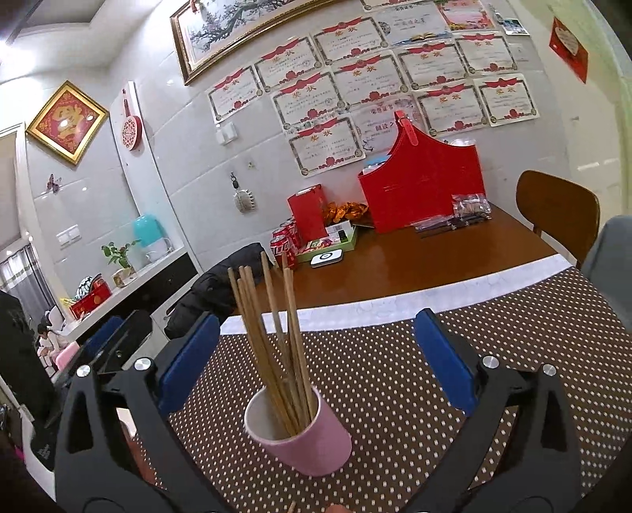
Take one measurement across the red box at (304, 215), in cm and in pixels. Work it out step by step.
Actual size ≈ 11.7 cm
Opposite edges: (294, 220), (323, 209)
Apparent size = √((323 − 294)² + (220 − 209)²) = 31 px
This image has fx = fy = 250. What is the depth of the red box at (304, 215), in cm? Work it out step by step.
Distance from the camera = focal length × actual size / apparent size = 250 × 11.7 / 31 = 94.4 cm
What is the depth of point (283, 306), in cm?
58.5
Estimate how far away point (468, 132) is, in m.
0.742
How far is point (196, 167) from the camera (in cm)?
113.7
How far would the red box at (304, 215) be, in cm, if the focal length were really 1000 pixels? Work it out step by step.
Distance from the camera = focal length × actual size / apparent size = 1000 × 11.7 / 31 = 377.4 cm
